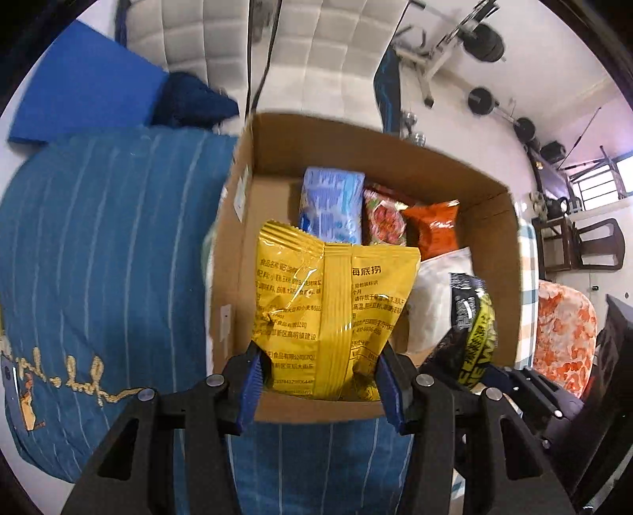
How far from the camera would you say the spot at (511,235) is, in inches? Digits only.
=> 10.1
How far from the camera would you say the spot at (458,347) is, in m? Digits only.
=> 0.140
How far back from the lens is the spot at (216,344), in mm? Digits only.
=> 160
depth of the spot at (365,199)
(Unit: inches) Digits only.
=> 11.0
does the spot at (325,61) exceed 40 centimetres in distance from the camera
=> Yes.
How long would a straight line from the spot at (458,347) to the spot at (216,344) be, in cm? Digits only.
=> 17.2
